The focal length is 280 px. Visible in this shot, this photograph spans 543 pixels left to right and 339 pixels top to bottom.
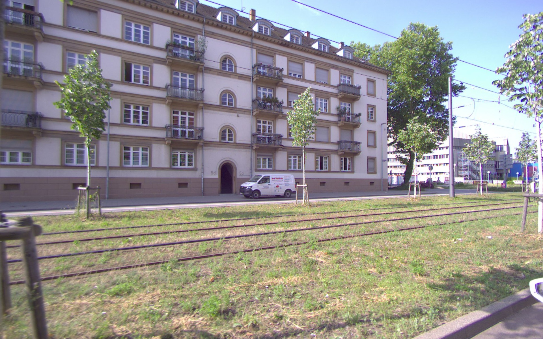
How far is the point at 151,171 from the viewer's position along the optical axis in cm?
2232

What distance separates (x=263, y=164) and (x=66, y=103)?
16.5 meters

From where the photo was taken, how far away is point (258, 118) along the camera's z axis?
90.0ft

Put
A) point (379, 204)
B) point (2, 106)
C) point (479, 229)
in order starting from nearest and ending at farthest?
point (479, 229) → point (379, 204) → point (2, 106)

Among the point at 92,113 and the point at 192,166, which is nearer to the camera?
the point at 92,113

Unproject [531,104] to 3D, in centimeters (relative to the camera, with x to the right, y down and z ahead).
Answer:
(624, -156, 673)

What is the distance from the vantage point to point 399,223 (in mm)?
9218

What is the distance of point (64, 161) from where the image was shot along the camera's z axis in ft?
64.8

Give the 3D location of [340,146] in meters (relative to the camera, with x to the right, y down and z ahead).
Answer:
(7.65, -2.75, 31.95)

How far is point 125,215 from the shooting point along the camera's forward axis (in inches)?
423

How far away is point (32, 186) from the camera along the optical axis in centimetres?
1866

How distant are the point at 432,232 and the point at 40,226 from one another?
37.6 ft

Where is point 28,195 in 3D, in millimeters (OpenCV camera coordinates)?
(-16305, 1532, 18563)

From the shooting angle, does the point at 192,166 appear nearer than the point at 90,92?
No

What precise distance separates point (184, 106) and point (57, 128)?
9015 mm

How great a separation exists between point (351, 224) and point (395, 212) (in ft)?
14.0

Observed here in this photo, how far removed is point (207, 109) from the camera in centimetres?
2470

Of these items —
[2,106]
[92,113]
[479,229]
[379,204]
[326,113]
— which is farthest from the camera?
[326,113]

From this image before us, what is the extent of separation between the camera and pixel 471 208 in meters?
13.8

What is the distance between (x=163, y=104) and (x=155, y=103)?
0.62 m

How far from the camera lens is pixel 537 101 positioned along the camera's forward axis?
711 centimetres

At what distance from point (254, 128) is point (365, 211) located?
16.5 m

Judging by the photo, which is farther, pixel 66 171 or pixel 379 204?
pixel 66 171
